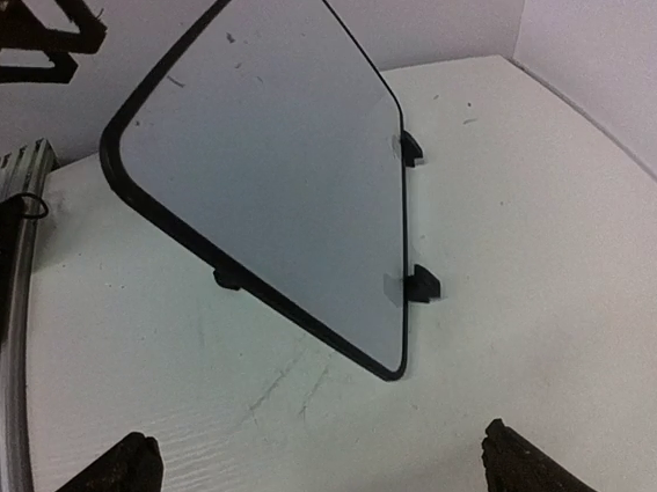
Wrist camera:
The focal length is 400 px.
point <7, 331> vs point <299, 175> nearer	point <299, 175>
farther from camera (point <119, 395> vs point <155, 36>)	point <155, 36>
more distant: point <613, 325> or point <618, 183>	point <618, 183>
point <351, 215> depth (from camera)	25 cm
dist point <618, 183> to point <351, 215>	35 cm
